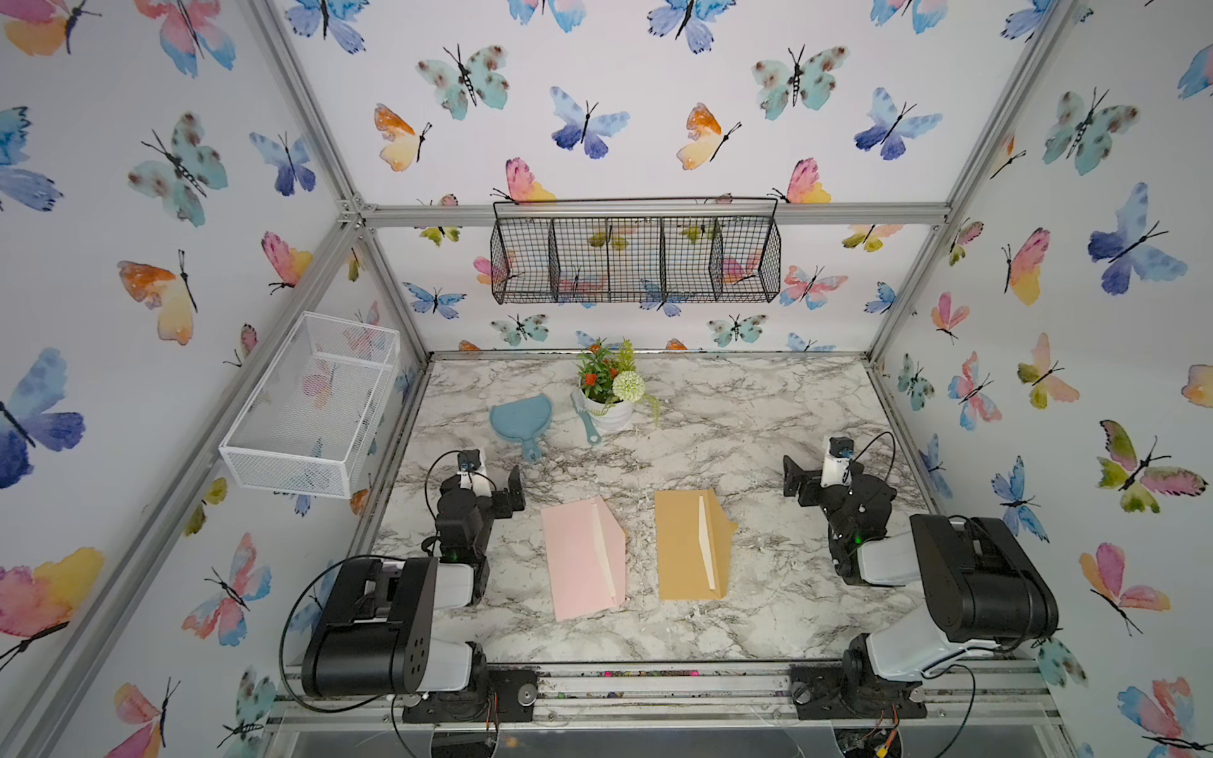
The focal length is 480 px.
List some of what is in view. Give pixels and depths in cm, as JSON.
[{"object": "white pot with flowers", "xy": [608, 379], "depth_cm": 98.8}, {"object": "aluminium front rail", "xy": [745, 693], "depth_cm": 76.7}]
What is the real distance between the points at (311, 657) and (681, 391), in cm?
88.5
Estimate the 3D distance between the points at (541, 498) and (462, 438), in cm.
24.9
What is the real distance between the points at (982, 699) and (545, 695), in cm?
69.5
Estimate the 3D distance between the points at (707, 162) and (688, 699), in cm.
94.2
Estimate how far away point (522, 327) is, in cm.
122.3
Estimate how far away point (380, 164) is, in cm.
89.4
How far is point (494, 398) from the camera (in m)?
1.151
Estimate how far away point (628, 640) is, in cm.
81.0
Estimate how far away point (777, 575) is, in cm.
88.0
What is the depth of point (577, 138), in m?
0.869
